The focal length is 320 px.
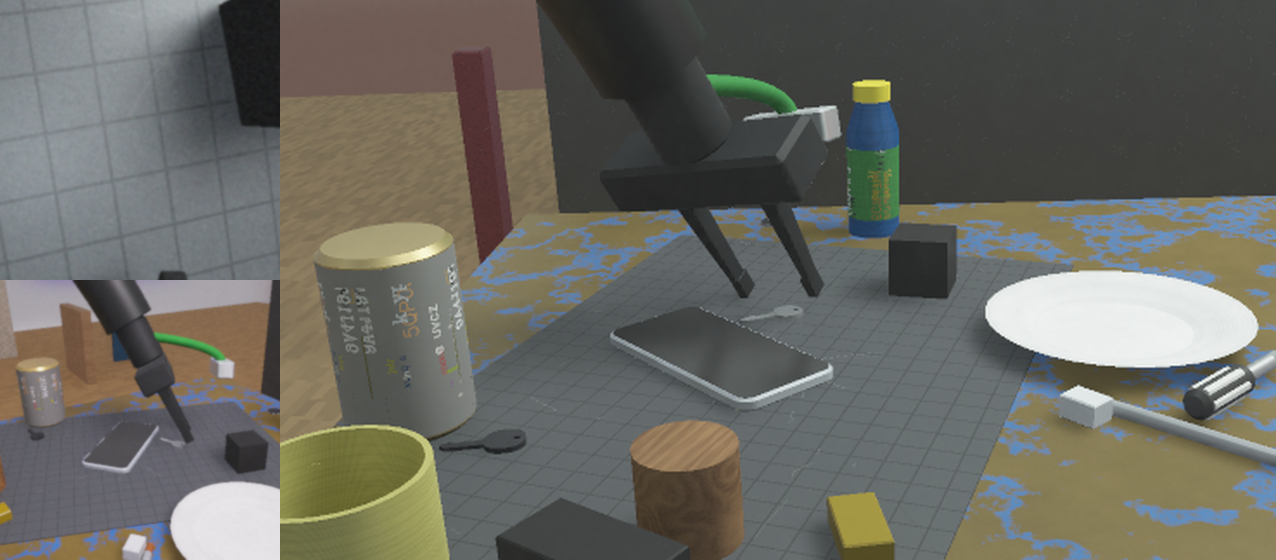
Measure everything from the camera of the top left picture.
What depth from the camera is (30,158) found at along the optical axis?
96mm

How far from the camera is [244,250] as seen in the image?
4.97 inches

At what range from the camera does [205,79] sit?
116 mm

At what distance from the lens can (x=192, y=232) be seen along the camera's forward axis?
0.12m

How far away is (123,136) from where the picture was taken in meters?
0.11

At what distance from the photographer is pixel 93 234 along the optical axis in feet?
0.35

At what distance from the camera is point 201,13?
0.11 m

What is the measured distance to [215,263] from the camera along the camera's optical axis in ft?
0.40

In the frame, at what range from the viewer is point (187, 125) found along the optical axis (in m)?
0.12

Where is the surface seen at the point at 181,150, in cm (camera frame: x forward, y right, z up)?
(11.5, 1.3, -0.4)

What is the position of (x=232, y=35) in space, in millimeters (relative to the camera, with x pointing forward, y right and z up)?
(113, 29, 34)
